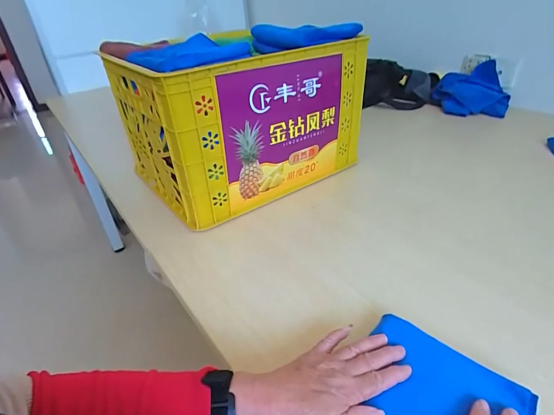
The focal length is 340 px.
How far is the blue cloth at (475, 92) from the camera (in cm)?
122.9
